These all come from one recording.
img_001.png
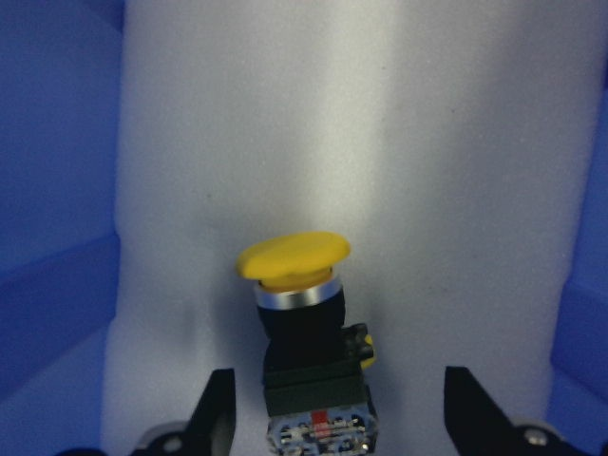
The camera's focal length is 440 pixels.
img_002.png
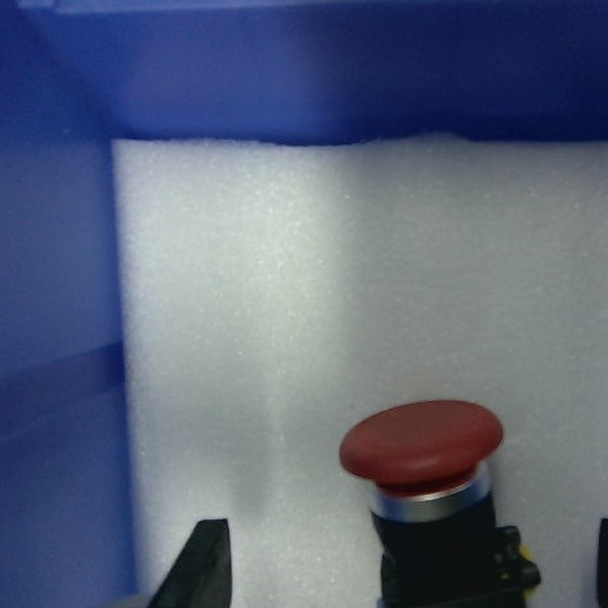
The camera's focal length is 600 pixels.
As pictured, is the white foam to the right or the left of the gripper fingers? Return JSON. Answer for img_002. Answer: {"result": "right"}
